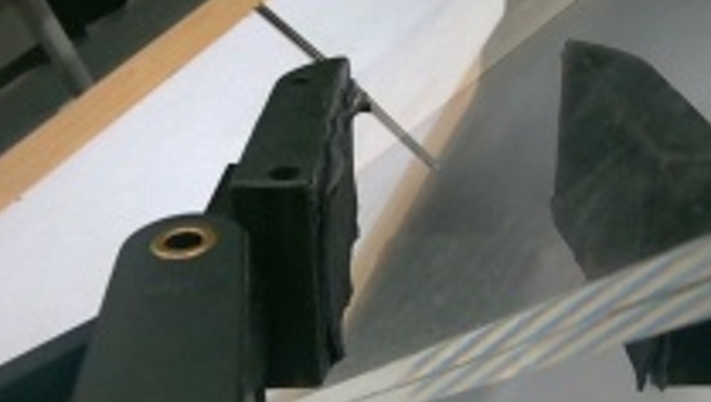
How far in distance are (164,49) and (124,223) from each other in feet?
0.789

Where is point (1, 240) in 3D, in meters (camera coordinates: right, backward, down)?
(-0.177, -0.390, 0.019)

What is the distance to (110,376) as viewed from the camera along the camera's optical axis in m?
0.064

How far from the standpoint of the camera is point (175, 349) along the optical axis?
66 mm

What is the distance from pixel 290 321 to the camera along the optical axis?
0.296 feet

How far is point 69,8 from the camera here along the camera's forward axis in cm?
224.1

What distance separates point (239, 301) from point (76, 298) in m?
0.288

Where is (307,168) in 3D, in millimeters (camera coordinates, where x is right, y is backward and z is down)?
(-5, -88, -4)

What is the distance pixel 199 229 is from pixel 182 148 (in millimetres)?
340

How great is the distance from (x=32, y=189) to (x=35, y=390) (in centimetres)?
37.8

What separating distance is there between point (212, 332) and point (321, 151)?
32 millimetres

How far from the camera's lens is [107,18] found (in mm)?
2395

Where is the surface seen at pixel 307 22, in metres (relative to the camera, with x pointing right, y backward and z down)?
(-0.031, -0.495, -0.120)

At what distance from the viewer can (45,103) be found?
208.6 cm

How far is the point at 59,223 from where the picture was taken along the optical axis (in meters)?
0.388

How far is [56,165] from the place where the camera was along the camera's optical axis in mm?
479

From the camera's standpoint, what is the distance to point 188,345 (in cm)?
6.6
